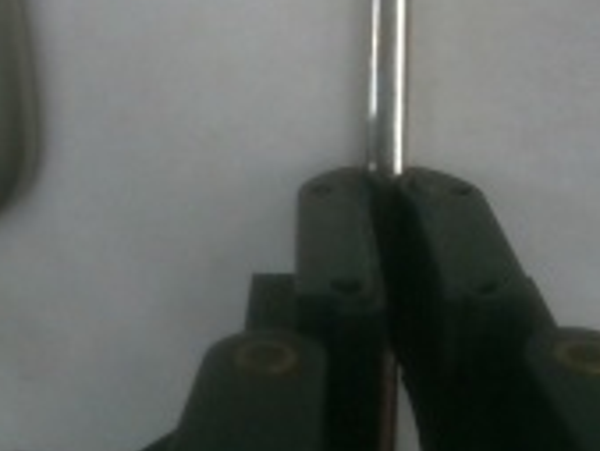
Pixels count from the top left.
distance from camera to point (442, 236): 0.078 m
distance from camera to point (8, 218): 0.109 m
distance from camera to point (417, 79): 0.104 m
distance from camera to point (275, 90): 0.104 m
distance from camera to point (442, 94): 0.104 m
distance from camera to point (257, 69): 0.104 m
